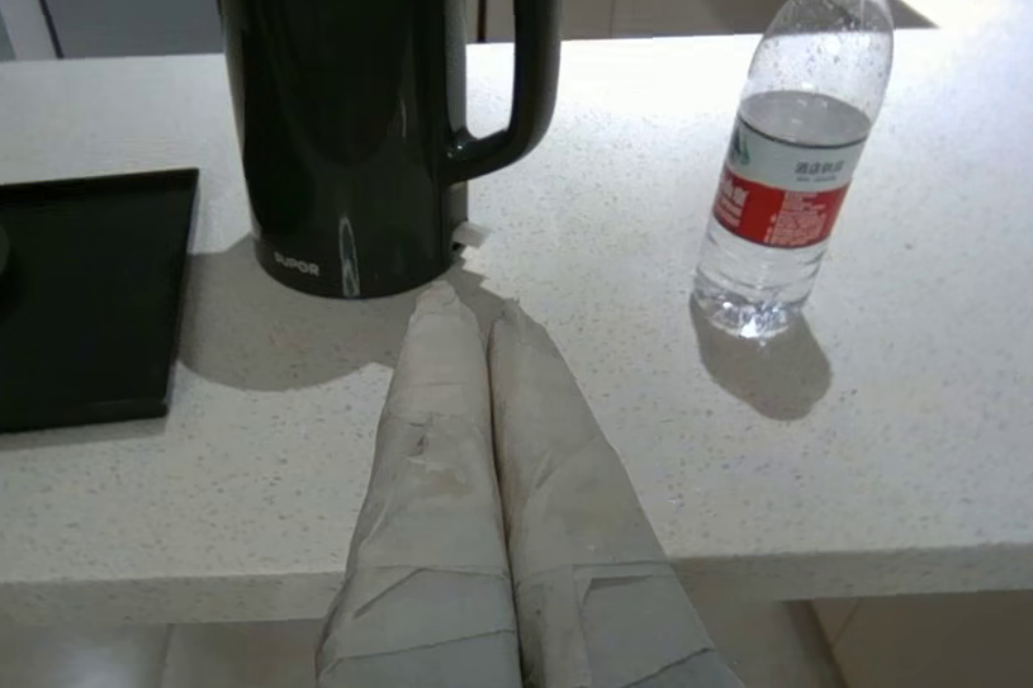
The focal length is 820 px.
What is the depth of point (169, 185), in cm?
57.1
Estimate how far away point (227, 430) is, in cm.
40.1
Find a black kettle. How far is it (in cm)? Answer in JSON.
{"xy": [339, 1], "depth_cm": 38.1}
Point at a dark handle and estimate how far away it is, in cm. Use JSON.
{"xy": [479, 153], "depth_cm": 44.3}
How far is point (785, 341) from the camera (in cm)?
44.3
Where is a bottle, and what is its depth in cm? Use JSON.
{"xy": [823, 58], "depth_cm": 35.3}
